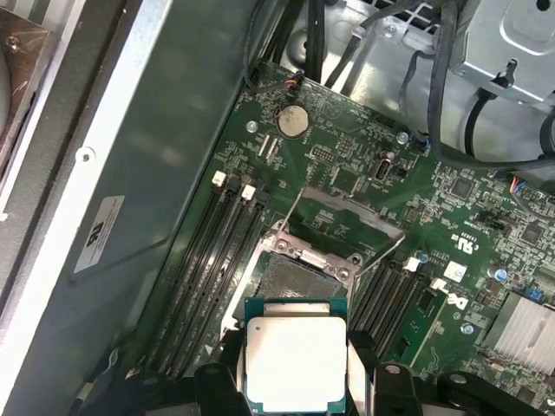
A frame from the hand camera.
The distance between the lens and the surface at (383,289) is 23.8 cm.
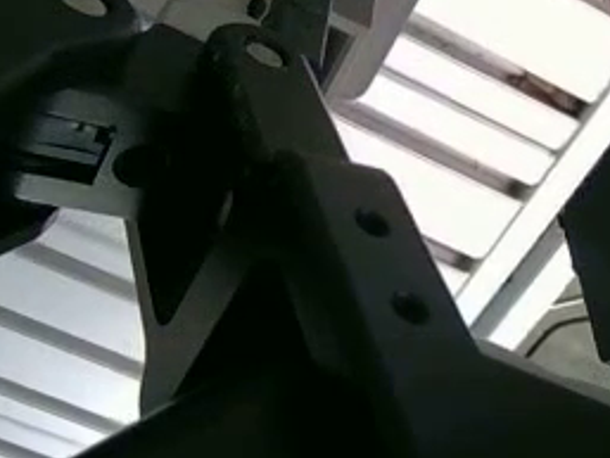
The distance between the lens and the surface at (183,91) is 11.2 cm.
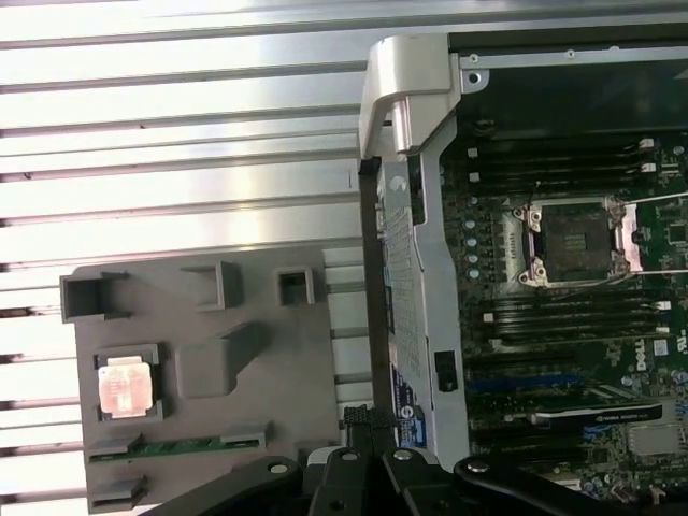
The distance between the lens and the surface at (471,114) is 29.9 cm.
